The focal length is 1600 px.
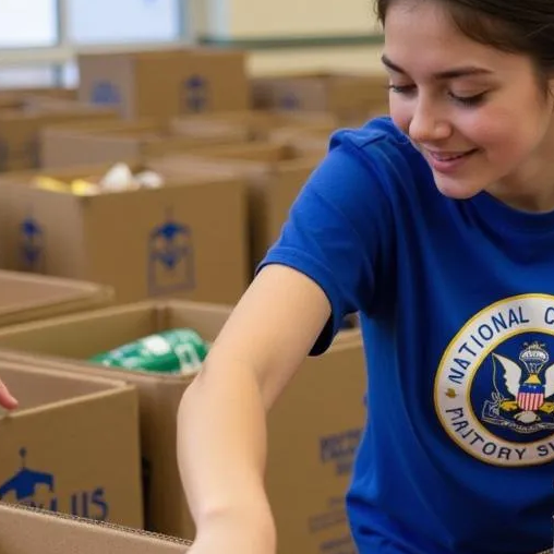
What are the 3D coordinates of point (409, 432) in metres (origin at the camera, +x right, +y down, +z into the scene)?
(0.12, 0.14, 1.43)

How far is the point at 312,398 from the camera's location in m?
2.24

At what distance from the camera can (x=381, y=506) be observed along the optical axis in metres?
1.49

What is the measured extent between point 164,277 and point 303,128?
139cm

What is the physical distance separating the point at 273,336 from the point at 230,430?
0.16 metres

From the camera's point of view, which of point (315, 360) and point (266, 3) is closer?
point (315, 360)

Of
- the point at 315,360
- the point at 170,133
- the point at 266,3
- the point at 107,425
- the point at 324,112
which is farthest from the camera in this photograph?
the point at 266,3

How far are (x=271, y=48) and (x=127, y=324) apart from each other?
245 inches

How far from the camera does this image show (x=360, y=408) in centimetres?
231

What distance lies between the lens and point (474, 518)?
1430 mm

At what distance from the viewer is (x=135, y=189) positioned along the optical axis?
323cm

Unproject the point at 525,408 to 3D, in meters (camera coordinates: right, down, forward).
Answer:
(0.22, 0.11, 1.39)

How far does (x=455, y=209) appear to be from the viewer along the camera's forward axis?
4.65 ft

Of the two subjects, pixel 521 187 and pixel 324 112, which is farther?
pixel 324 112

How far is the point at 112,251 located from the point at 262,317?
76.3 inches

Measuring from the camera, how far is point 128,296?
10.5 feet

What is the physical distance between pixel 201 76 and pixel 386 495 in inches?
170

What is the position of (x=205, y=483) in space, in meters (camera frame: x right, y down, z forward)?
(-0.05, 0.13, 1.05)

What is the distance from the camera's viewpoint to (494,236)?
55.8 inches

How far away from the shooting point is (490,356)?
1389 mm

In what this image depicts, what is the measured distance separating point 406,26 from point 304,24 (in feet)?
24.6

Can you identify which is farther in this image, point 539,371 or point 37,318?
point 37,318

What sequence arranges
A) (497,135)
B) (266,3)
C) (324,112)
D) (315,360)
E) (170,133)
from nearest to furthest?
(497,135) → (315,360) → (170,133) → (324,112) → (266,3)
